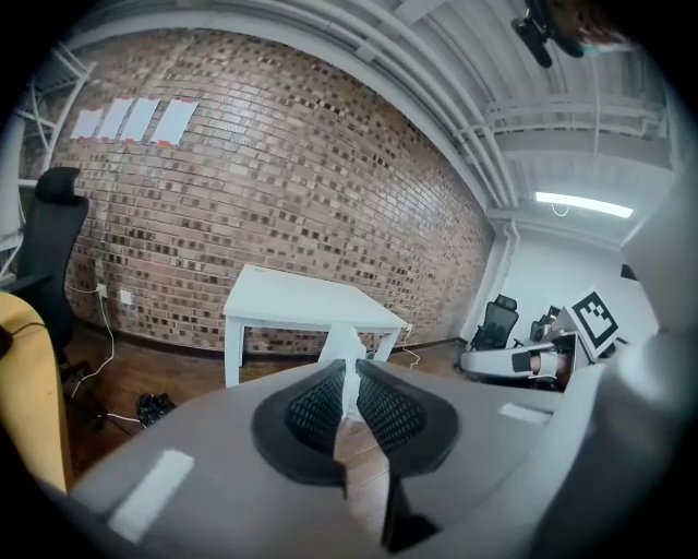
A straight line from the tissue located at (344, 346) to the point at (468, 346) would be 352.6 cm long.
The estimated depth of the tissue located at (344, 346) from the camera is 10.9 cm.
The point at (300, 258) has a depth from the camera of 105.9 cm.
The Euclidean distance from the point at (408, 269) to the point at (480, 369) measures 152.9 cm.
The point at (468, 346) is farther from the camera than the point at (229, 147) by 189.4 cm.
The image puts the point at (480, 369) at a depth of 13.2 cm.
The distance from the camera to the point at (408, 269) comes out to 157.9 cm.
